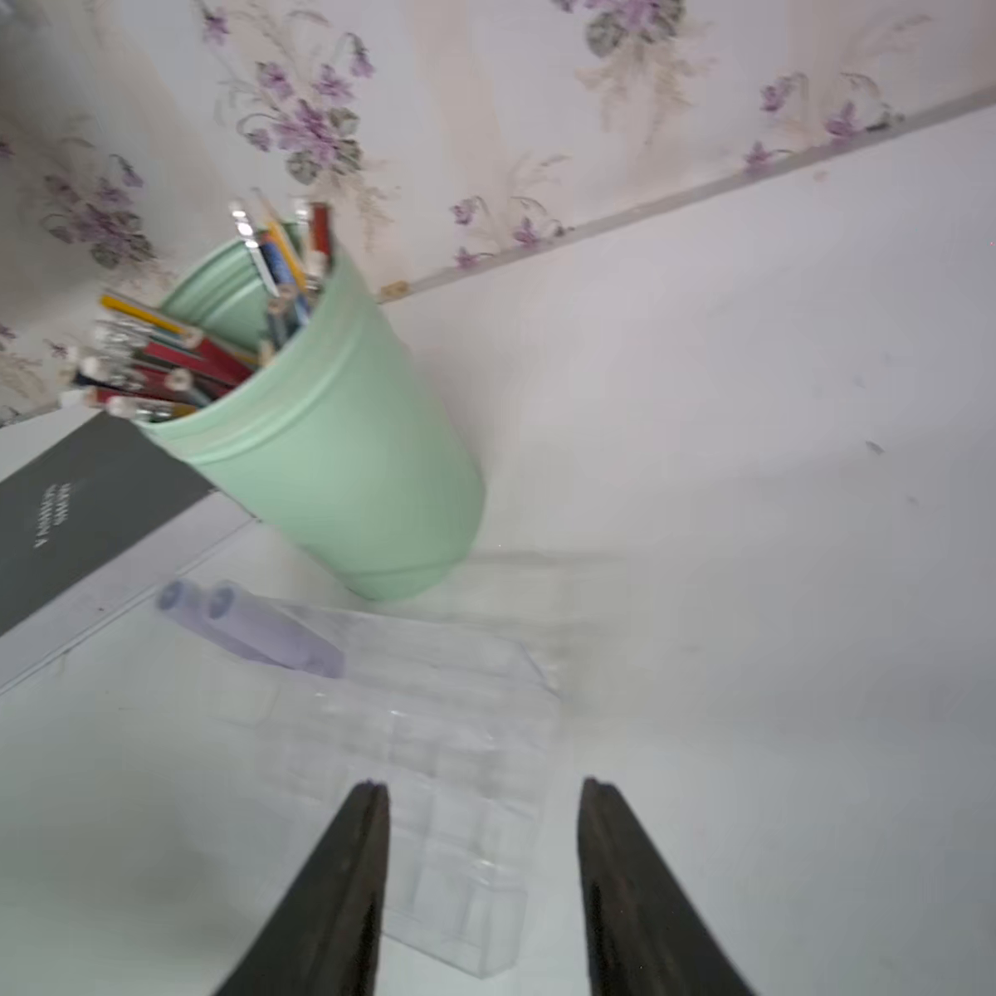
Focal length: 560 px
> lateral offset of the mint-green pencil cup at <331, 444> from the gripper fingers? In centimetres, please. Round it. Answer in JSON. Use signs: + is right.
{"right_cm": -6}
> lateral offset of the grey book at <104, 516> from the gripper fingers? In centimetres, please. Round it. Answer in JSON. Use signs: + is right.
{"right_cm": -26}
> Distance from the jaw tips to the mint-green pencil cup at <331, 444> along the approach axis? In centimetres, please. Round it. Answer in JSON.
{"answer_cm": 14}
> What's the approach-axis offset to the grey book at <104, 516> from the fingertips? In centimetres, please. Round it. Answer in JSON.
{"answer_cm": 27}
